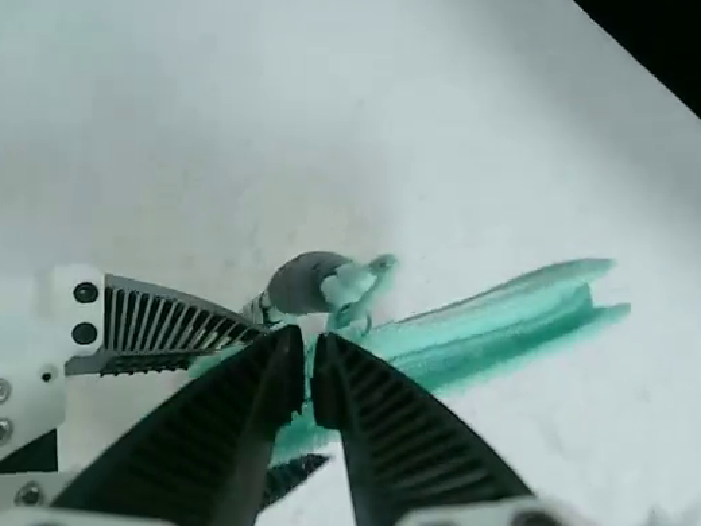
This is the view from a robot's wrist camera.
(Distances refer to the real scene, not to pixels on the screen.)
> What distance is there between the spot at pixel column 503, row 19 and the spot at pixel column 415, row 138? Roughly is fine.
~12 cm
> Range to the spot at pixel column 415, row 138? Roughly is fine.
~40 cm
> Taking depth into account, what's the distance between the spot at pixel column 370, row 250 and the spot at pixel column 402, row 49? Roughly is fine.
~15 cm
> Compared with the spot at pixel column 46, row 250, is the spot at pixel column 402, row 49 farther from the camera? Answer yes or no.
yes
> How much distance separates the camera from the spot at pixel column 126, row 486? Roughly is fine.
~9 cm
> From this vantage point, how far off is the spot at pixel column 503, row 19? Roughly is fine.
~43 cm
> Compute the depth of the spot at pixel column 254, row 410 in camera coordinates. Roughly is fine.
~11 cm
